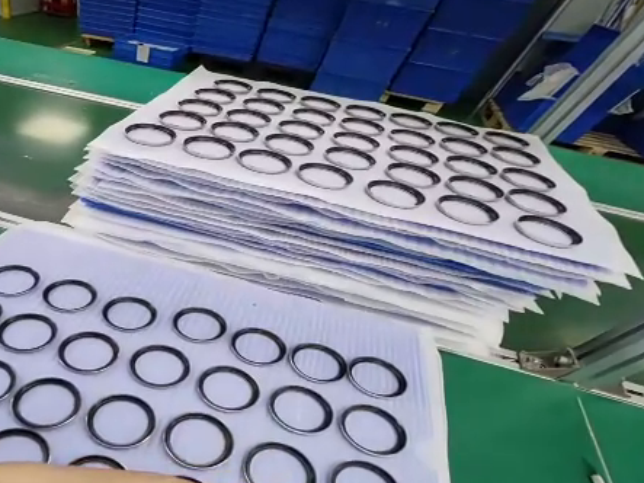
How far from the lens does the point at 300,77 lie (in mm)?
4016

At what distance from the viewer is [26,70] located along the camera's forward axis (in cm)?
117.7

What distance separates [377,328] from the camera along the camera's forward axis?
0.55 metres

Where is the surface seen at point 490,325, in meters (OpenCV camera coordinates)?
(0.175, 0.129, 0.613)

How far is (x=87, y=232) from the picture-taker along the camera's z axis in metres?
0.49

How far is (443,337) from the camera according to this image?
610 millimetres

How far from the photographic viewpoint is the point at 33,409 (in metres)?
0.30

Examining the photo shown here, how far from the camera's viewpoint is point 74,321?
391mm

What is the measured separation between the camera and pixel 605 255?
1.708 ft

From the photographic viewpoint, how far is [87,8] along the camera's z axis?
3.17 metres
